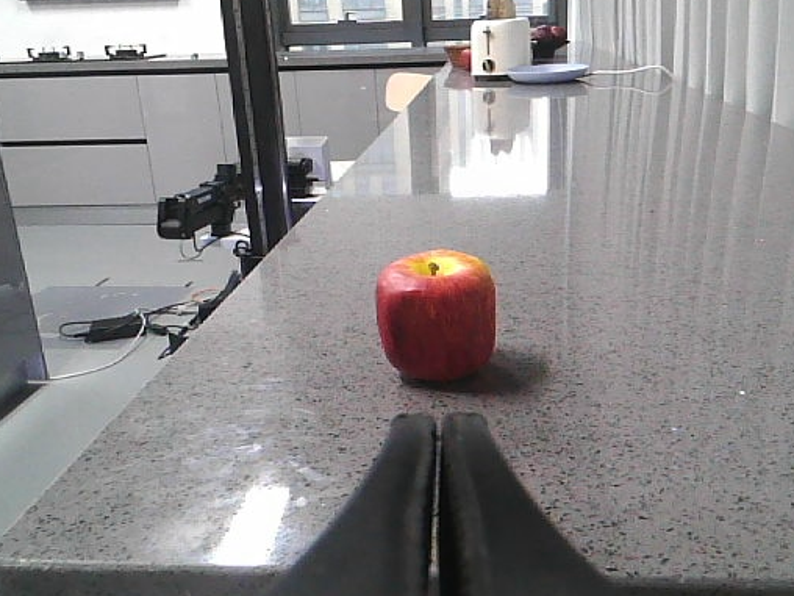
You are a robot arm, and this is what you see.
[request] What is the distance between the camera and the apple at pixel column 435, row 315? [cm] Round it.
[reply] 41
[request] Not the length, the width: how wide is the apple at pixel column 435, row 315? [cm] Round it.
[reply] 7
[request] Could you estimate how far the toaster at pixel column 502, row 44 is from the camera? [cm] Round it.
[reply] 216
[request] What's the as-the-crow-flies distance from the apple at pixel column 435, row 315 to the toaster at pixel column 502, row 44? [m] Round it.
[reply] 1.89
